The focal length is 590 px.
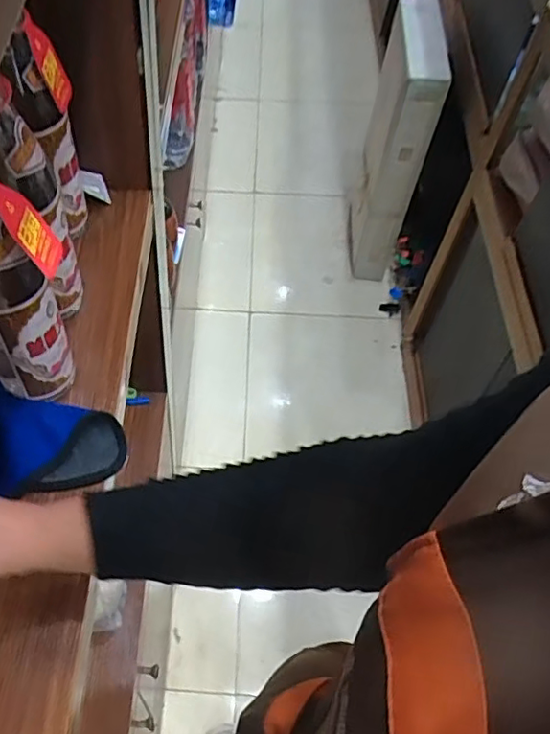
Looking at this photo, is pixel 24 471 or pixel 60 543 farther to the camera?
pixel 24 471

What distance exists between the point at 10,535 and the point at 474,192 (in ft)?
4.398

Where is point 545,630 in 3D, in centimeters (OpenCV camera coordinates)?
(8.3, 8.4, 18.2)

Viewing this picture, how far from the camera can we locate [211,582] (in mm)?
388

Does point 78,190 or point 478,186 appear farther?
point 478,186

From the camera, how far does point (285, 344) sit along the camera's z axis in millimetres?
1825

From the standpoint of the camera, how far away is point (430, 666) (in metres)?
0.198

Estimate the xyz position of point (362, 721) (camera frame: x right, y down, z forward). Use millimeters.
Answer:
(34, 137, 210)

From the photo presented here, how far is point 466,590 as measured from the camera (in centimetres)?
20.4

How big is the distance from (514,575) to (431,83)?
1728 millimetres

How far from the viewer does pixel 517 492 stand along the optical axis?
205 millimetres

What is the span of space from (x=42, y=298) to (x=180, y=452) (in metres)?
1.143

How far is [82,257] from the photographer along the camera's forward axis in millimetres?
662

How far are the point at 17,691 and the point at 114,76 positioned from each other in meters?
0.574

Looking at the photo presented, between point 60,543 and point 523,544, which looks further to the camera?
point 60,543

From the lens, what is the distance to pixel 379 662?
0.218 metres

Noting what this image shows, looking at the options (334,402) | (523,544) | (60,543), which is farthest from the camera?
(334,402)

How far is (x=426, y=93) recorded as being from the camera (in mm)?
1743

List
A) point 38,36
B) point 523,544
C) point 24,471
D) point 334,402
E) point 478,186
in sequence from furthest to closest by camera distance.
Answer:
point 334,402 → point 478,186 → point 38,36 → point 24,471 → point 523,544

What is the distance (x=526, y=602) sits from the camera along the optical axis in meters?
0.190

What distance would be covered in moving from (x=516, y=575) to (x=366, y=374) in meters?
1.606

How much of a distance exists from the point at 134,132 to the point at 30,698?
574 millimetres

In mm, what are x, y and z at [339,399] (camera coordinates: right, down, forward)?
(169, 115, 1729)
